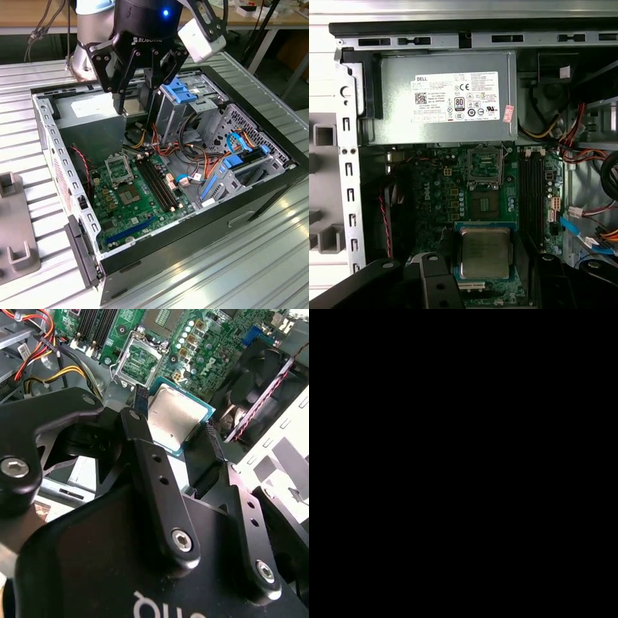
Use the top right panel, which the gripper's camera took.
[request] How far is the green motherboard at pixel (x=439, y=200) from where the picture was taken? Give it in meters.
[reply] It's roughly 0.378 meters from the lens.
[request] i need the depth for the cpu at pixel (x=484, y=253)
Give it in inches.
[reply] About 6.0 inches from the camera.
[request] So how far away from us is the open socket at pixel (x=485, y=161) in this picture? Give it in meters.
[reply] It's 0.372 meters away.
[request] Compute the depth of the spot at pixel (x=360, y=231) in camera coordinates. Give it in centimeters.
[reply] Approximately 22.3 centimeters.
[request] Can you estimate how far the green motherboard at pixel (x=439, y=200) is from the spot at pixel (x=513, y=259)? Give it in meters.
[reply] Estimated: 0.236 meters.
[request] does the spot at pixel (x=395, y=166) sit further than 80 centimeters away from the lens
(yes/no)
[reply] no
